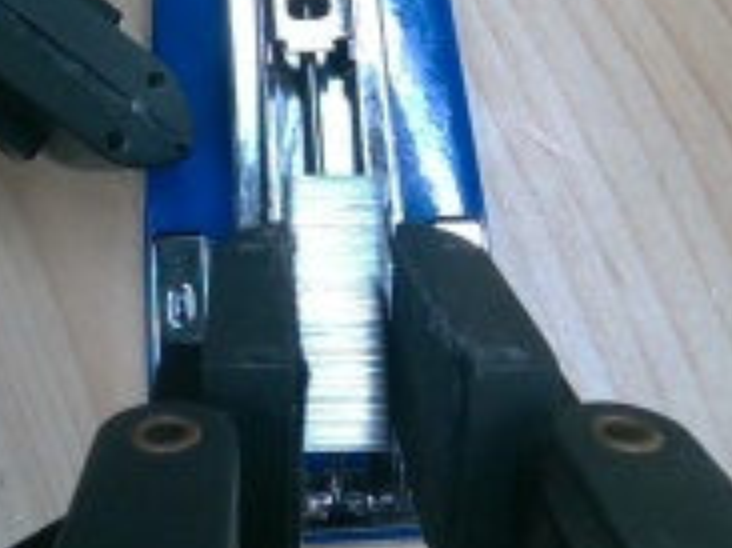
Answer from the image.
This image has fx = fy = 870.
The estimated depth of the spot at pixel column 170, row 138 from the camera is 131 mm.
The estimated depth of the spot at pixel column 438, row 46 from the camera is 152 mm.
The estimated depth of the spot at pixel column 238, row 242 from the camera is 97 mm.
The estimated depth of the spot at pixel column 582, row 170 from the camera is 162 mm.
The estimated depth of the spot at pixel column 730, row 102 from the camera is 167 mm.
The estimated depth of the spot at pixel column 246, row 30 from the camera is 136 mm.
